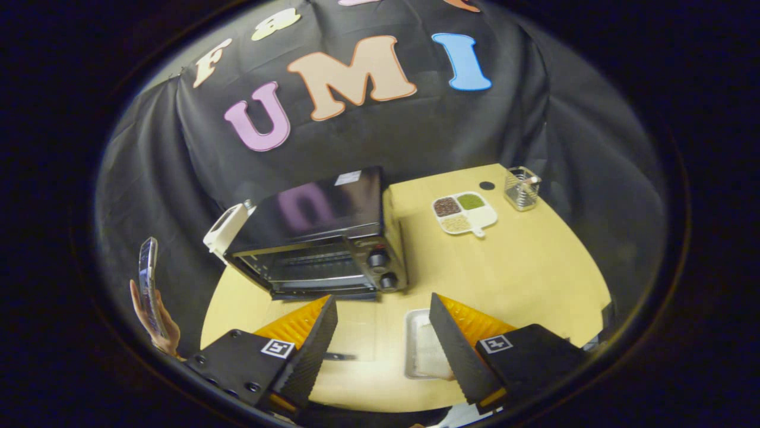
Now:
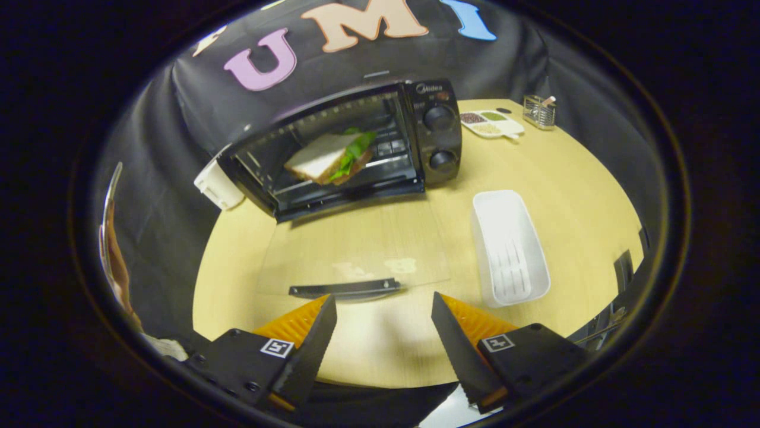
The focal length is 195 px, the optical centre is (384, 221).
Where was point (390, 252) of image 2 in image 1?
[346, 339]
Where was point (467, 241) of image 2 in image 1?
[401, 339]
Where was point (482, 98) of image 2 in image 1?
[469, 166]
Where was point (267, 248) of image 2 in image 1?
[265, 314]
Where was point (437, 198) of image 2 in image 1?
[389, 301]
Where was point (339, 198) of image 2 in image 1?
[317, 292]
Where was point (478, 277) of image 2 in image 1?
[401, 365]
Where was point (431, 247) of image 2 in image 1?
[374, 340]
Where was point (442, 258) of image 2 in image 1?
[379, 349]
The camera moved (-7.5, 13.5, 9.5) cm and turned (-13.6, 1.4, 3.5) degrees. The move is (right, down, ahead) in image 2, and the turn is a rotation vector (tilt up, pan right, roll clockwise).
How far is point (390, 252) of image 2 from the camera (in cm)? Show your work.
In image 1: (346, 339)
Lens distortion: too large to triangulate
Estimated depth ≈ 25.5 cm
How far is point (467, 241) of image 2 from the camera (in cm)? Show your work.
In image 1: (401, 339)
Lens distortion: too large to triangulate
Estimated depth ≈ 23.9 cm
